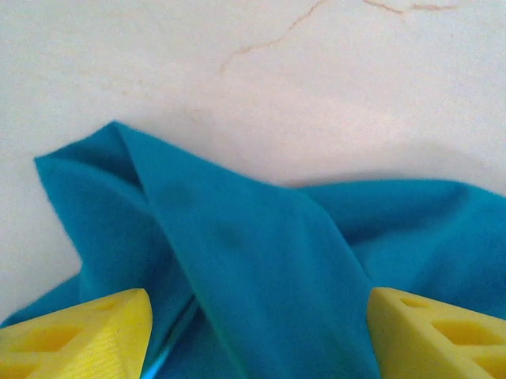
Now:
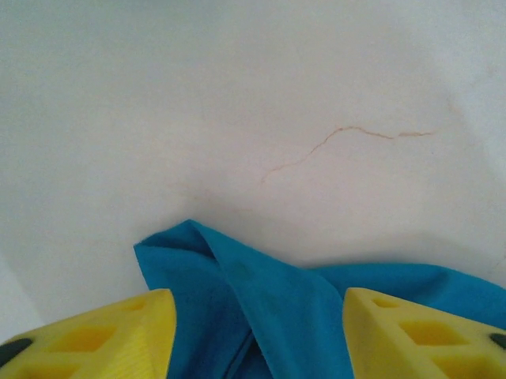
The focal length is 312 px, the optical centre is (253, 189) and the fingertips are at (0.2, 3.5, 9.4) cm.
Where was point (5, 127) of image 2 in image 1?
out of view
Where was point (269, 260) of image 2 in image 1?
[230, 177]
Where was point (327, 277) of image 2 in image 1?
[313, 196]
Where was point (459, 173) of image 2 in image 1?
[483, 64]
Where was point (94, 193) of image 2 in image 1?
out of view
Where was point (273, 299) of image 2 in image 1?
[230, 230]
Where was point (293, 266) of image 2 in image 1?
[265, 183]
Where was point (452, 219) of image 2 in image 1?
[470, 125]
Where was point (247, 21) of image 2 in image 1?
out of view
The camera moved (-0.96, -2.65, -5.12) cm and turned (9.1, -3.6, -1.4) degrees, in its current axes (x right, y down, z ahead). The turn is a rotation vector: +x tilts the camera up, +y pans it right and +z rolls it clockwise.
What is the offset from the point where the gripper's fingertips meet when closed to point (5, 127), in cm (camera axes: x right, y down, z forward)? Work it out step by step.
Same point in image 1: out of view, so can't triangulate
Depth ~ 17.3 cm
Right of the camera ~ -13.9 cm
Down from the camera ~ -3.5 cm
From the fingertips = (right, down, depth) - fingertips = (-13.9, -3.5, 17.3) - (0.2, 3.5, 9.4) = (-14.1, -7.0, 7.9) cm
Between the fingers? no
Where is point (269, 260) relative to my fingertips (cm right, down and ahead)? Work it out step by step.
Same point in image 1: (230, 177)
Lens distortion: small
Corrected for the turn = (230, 177) rotated by (-9.1, 3.6, 1.4) degrees = (249, 226)
Parallax in y = 226 - 260 = -34 px
Pixels from centre = 226 - 189 = 37 px
Depth = (focal length * move down - pixels from centre * move ahead) / parallax = (312 * (-2.65) - 37 * (-5.12)) / (-34) = (-826.8 - (-189.44)) / (-34) = -637.36 / (-34) = 18.7 cm
Right of the camera = (x - centre x) * depth / focal length = (269 - 253) * 18.7 / 312 = 1.0 cm
Down from the camera = (y - centre y) * depth / focal length = (260 - 189) * 18.7 / 312 = 4.3 cm
From the fingertips = (right, down, depth) - fingertips = (1.0, 4.3, 18.7) - (0.2, 3.5, 9.4) = (0.8, 0.8, 9.3) cm
Between the fingers? no
